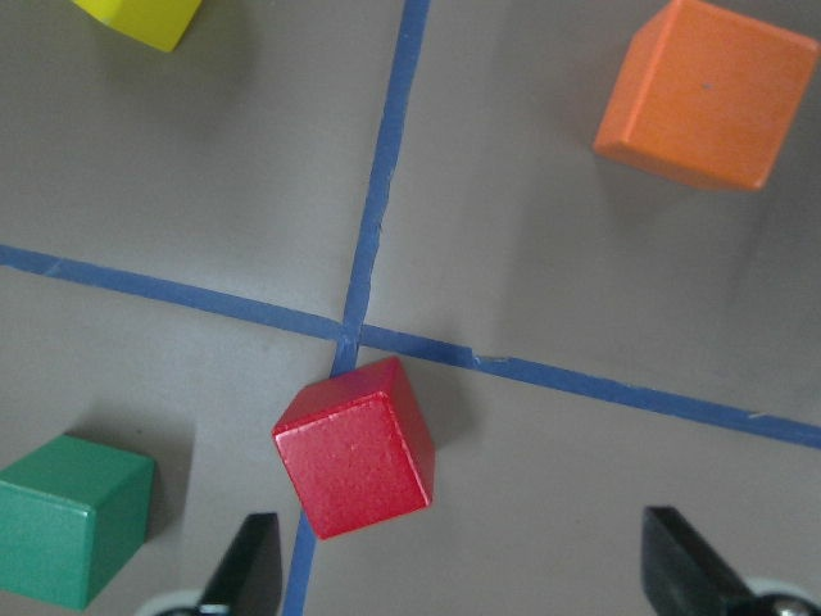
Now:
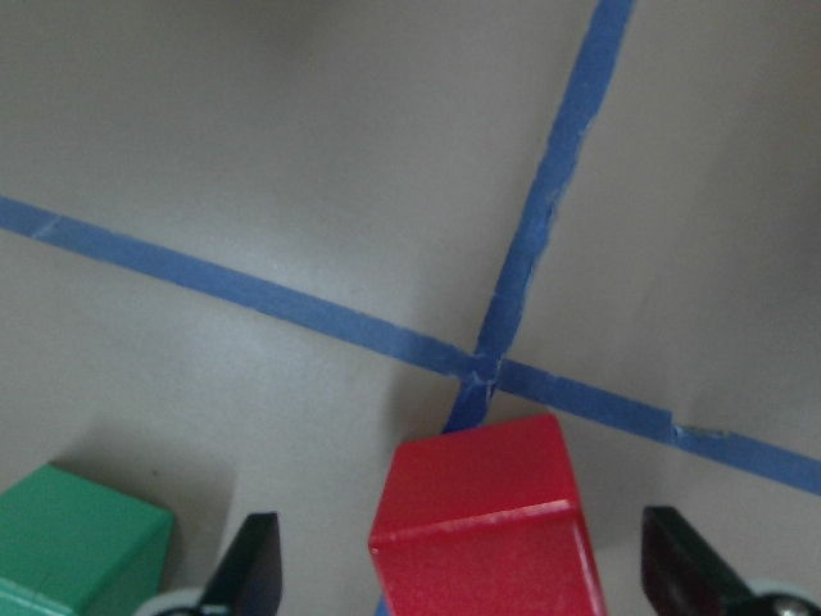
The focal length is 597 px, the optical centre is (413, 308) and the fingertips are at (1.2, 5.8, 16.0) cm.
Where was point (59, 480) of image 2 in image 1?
[71, 443]
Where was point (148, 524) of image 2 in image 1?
[136, 465]
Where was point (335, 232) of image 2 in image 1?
[245, 252]
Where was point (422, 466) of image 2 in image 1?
[311, 395]
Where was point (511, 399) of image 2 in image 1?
[370, 350]
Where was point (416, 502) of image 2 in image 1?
[303, 411]
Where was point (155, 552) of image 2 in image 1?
[144, 485]
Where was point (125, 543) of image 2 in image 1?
[121, 475]
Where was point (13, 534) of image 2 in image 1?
[45, 472]
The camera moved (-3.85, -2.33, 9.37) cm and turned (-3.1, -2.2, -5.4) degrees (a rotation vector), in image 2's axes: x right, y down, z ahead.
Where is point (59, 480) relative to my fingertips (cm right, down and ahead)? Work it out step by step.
Same point in image 1: (71, 443)
Lens distortion: small
Corrected for the turn = (71, 443) rotated by (3.1, 2.2, 5.4) degrees = (94, 376)
Parallax in y = 376 - 480 = -104 px
Pixels from centre = 376 - 308 = 68 px
Depth = (focal length * move down - pixels from centre * move ahead) / parallax = (597 * (-2.33) - 68 * 9.37) / (-104) = (-1391.01 - 637.16) / (-104) = -2028.17 / (-104) = 19.5 cm
Right of the camera = (x - centre x) * depth / focal length = (59 - 413) * 19.5 / 597 = -11.6 cm
Down from the camera = (y - centre y) * depth / focal length = (480 - 308) * 19.5 / 597 = 5.6 cm
From the fingertips = (right, down, depth) - fingertips = (-11.6, 5.6, 19.5) - (1.2, 5.8, 16.0) = (-12.8, -0.2, 3.5) cm
Would the fingertips close on that exact spot? no
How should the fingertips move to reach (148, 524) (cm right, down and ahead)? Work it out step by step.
Same point in image 1: (136, 465)
Lens distortion: small
Corrected for the turn = (136, 465) rotated by (3.1, 2.2, 5.4) degrees = (155, 404)
Parallax in y = 404 - 524 = -120 px
Pixels from centre = 404 - 308 = 96 px
Depth = (focal length * move down - pixels from centre * move ahead) / parallax = (597 * (-2.33) - 96 * 9.37) / (-120) = (-1391.01 - 899.52) / (-120) = -2290.53 / (-120) = 19.1 cm
Right of the camera = (x - centre x) * depth / focal length = (148 - 413) * 19.1 / 597 = -8.5 cm
Down from the camera = (y - centre y) * depth / focal length = (524 - 308) * 19.1 / 597 = 6.9 cm
From the fingertips = (right, down, depth) - fingertips = (-8.5, 6.9, 19.1) - (1.2, 5.8, 16.0) = (-9.7, 1.1, 3.1) cm
Would the fingertips close on that exact spot? no
